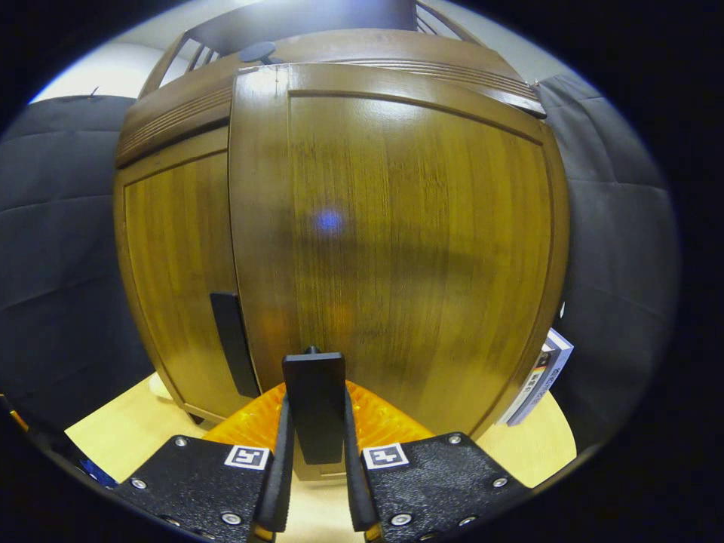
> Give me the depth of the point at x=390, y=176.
14.6 cm.
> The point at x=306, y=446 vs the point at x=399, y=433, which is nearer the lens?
The point at x=399, y=433.
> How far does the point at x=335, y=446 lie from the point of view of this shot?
12.6 cm.
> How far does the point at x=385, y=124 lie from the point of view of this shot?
13.6 cm.
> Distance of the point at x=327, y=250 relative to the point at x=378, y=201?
4.9 cm.
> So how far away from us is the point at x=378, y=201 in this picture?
14.8 cm.
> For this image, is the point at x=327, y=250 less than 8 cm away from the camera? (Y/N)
N.
